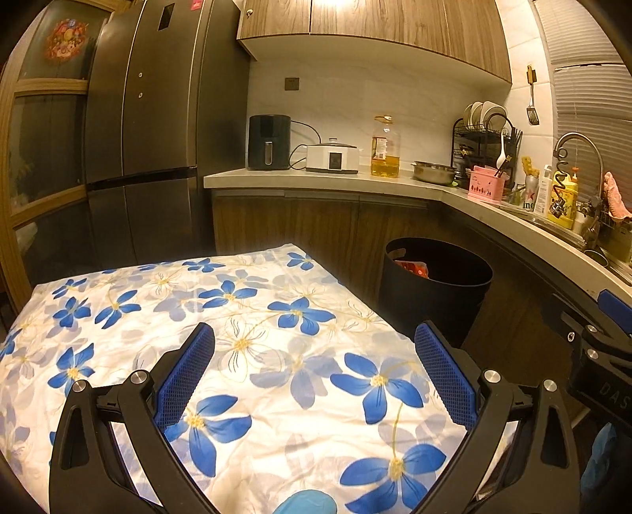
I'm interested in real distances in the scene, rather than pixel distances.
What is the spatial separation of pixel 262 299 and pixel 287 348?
0.400ft

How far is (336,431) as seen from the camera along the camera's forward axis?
19.3 cm

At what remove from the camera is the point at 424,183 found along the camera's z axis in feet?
3.496

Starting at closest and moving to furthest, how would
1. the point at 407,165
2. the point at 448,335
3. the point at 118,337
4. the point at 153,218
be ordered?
the point at 118,337
the point at 448,335
the point at 153,218
the point at 407,165

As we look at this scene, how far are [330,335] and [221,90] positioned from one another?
1.125 metres

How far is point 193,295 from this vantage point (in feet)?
1.247

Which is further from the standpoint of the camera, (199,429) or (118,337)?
(118,337)

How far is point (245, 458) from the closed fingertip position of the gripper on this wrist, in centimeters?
15.9

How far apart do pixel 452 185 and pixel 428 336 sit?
148.4cm

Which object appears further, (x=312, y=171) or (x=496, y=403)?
(x=312, y=171)

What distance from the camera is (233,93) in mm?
1004

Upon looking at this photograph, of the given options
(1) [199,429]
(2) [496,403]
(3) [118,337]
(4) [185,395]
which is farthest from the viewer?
(3) [118,337]

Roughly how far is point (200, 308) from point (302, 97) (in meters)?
1.362

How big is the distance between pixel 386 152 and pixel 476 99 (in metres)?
0.907

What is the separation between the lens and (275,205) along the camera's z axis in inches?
37.35

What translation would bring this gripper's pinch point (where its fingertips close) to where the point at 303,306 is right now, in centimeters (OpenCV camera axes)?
(-1.7, 4.3, 26.6)

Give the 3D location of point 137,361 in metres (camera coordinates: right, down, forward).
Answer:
(-0.223, 0.129, 0.228)

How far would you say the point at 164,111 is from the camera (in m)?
0.666

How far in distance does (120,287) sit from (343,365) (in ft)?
1.433

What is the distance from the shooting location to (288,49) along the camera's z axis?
3.196ft

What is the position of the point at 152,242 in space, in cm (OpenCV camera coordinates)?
(-69.6, -7.2, 88.4)

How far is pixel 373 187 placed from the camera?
887 millimetres

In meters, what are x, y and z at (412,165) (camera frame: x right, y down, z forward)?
(0.590, -0.557, 1.305)

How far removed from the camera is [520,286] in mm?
438

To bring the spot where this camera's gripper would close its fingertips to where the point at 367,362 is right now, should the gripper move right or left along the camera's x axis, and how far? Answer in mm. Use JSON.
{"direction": "right", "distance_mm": 66}

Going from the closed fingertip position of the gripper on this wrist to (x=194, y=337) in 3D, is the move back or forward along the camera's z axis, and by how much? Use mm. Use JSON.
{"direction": "back", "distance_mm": 38}

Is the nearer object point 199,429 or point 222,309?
point 199,429
